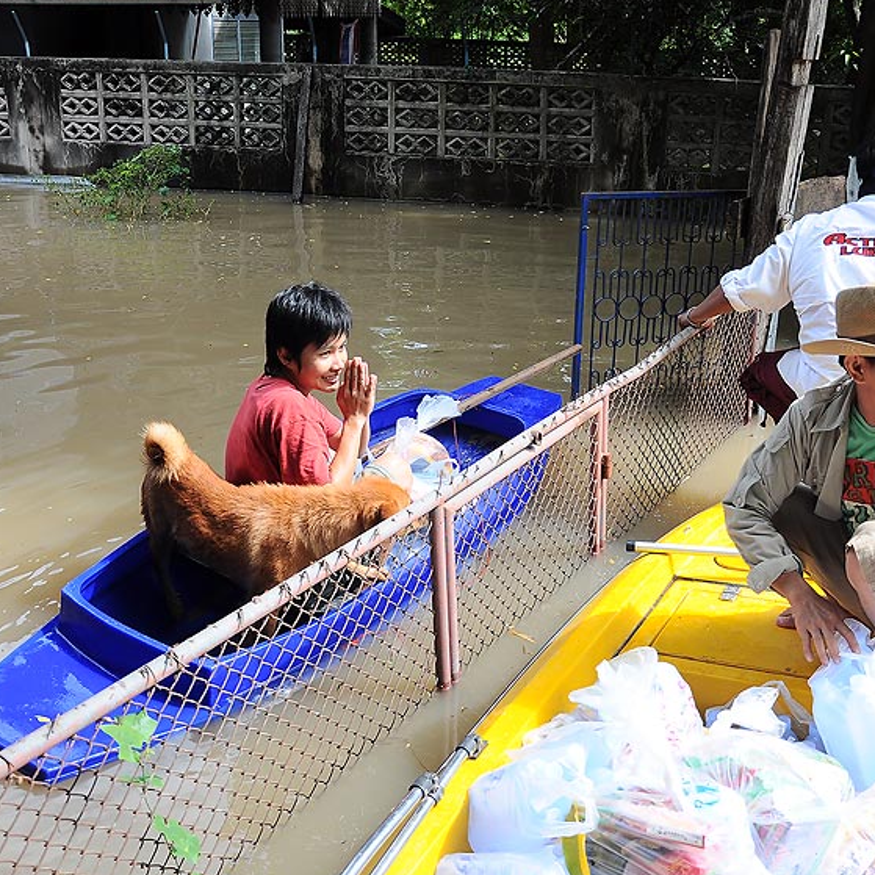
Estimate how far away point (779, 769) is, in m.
2.285
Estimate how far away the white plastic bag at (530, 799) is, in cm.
217.2
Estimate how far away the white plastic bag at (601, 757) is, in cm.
223.7
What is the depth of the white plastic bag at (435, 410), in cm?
512.1
